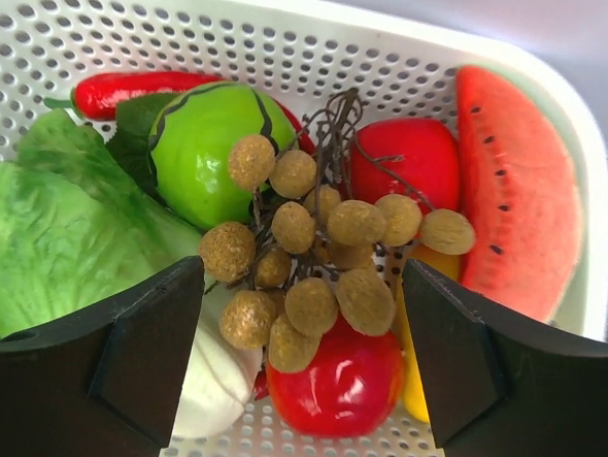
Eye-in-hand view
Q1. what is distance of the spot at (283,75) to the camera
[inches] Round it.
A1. about 10 inches

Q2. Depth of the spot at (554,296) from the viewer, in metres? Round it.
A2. about 0.18 metres

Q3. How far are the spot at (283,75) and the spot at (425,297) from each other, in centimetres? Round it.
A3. about 18 centimetres

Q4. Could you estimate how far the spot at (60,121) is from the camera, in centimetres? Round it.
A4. about 19 centimetres

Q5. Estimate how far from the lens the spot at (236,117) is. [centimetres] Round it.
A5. about 19 centimetres

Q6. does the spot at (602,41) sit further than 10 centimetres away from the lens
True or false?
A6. true

